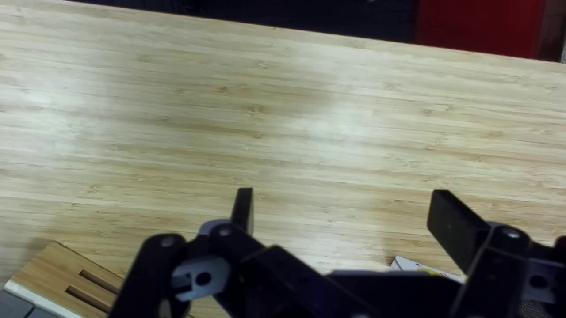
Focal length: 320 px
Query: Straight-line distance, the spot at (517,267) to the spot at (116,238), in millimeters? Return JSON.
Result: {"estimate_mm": 370}
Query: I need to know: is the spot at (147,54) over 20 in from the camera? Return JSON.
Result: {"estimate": false}
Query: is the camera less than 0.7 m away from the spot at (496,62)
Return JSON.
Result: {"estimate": true}
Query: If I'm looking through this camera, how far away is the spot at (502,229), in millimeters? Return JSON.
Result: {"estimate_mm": 118}
